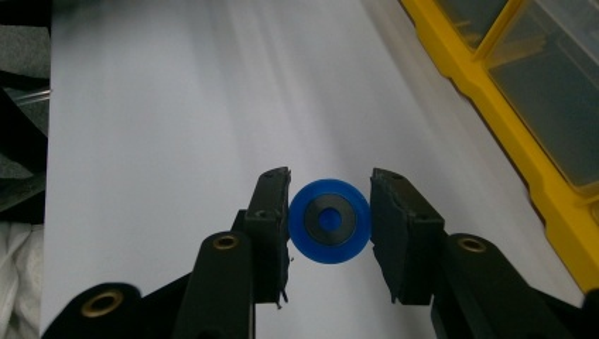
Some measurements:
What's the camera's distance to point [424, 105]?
24.9cm.
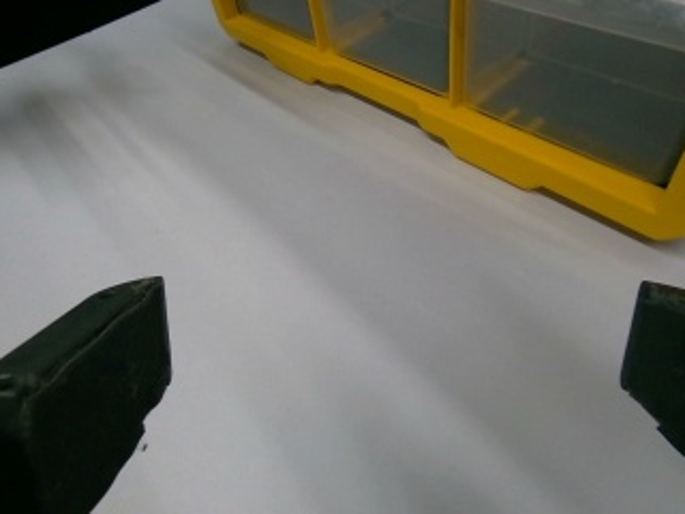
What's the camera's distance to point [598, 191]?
21.4cm.
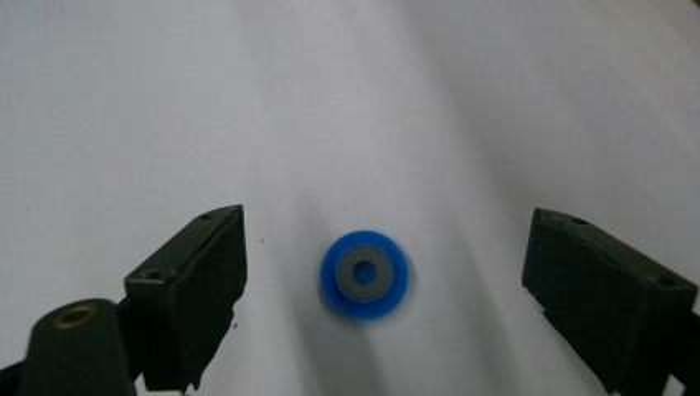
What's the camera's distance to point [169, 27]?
17.2cm.
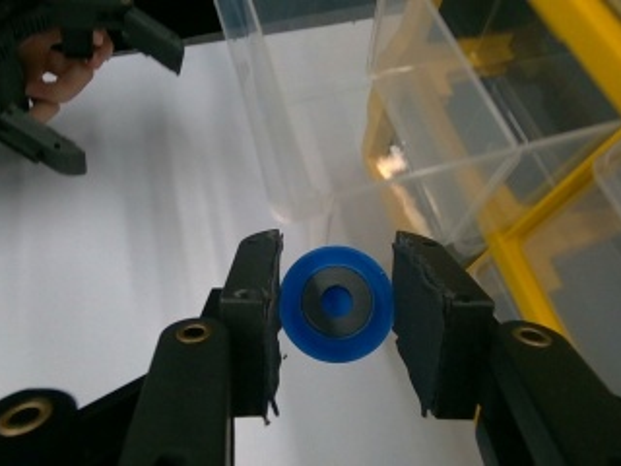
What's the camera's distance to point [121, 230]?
32.6cm.
